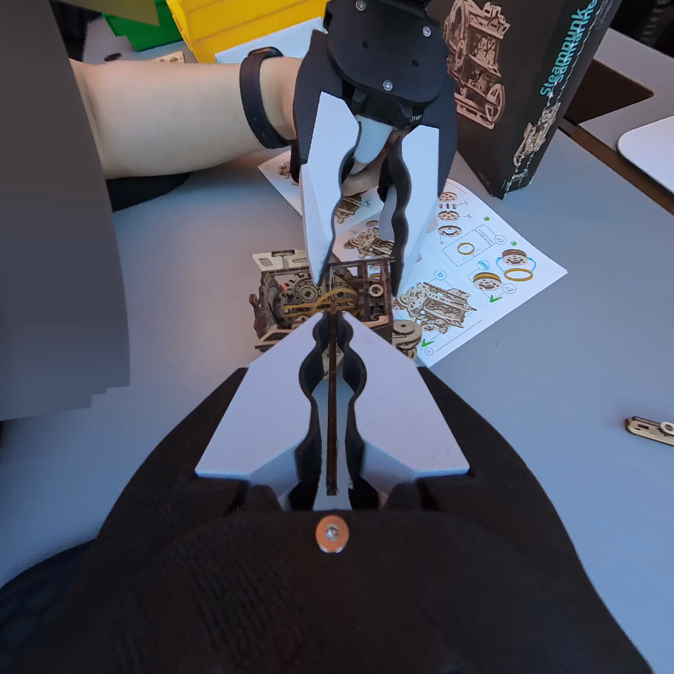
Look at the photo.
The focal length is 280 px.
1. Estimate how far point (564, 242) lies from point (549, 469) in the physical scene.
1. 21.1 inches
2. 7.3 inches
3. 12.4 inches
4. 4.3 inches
2
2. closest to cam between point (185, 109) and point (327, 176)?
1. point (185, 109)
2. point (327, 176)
2
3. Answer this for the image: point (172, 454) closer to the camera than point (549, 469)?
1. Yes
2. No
1
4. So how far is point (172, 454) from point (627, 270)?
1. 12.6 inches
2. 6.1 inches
1
